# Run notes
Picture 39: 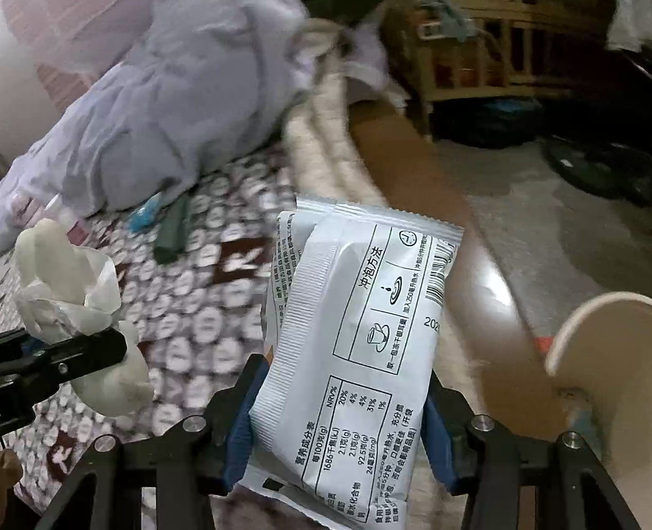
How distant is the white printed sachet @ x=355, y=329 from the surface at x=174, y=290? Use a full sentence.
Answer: The white printed sachet @ x=355, y=329 lies at a distance from the surface at x=174, y=290 of about 247 mm.
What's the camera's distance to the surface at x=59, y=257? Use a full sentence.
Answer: The surface at x=59, y=257 lies at roughly 111 mm from the camera.
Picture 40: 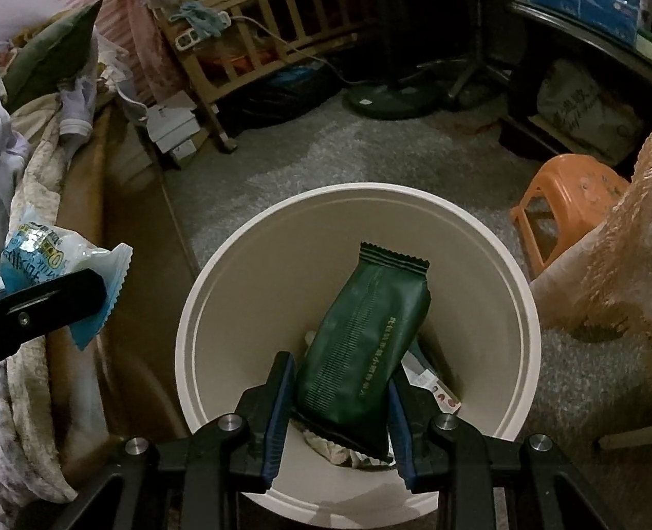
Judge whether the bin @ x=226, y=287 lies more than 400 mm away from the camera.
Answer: No
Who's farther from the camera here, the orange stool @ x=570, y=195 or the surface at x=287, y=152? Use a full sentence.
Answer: For the orange stool @ x=570, y=195 versus the surface at x=287, y=152, the deeper object is the surface at x=287, y=152.
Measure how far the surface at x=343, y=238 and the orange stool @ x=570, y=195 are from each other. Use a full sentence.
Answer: The vector from the surface at x=343, y=238 to the orange stool @ x=570, y=195 has a length of 439 mm.
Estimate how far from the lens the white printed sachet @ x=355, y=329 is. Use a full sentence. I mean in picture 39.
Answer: The distance between the lens and the white printed sachet @ x=355, y=329 is 93 mm.
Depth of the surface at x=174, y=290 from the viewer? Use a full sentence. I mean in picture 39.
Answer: Measured from the camera, the surface at x=174, y=290 is 284 mm away.
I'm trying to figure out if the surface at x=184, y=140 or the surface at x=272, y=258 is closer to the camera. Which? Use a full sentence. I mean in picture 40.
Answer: Between the surface at x=184, y=140 and the surface at x=272, y=258, the one that comes first in depth is the surface at x=272, y=258.
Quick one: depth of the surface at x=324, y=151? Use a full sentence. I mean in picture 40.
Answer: The distance from the camera to the surface at x=324, y=151 is 914 mm.
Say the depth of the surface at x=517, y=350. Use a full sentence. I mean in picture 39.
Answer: The surface at x=517, y=350 lies at roughly 158 mm from the camera.
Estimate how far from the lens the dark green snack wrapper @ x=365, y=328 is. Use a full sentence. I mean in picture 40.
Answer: The range from the camera to the dark green snack wrapper @ x=365, y=328 is 112 mm.
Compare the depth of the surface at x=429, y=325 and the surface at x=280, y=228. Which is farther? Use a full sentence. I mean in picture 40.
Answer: Ranking the surface at x=429, y=325 and the surface at x=280, y=228 by depth, the farther comes out as the surface at x=429, y=325.
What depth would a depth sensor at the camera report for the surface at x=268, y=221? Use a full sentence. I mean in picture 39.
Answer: From the lens, the surface at x=268, y=221 is about 278 mm away.
